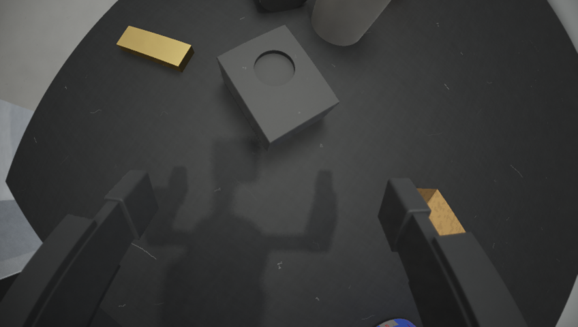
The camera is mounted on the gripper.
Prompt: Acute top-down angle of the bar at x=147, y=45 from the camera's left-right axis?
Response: 24 degrees

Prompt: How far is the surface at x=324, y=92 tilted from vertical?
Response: 90 degrees

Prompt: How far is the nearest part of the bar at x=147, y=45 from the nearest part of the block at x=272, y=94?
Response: 0.039 metres

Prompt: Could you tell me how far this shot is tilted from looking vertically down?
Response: 8 degrees

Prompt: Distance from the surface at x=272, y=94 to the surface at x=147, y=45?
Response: 0.134 metres

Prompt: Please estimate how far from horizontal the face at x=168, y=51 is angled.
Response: 0 degrees

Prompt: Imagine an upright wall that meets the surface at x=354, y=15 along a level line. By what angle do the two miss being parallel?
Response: 1 degree

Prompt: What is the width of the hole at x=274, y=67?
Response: 0.028 metres

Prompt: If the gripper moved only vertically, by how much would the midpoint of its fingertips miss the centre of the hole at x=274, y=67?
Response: 0.084 metres

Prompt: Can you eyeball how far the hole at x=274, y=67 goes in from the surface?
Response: 0.005 metres

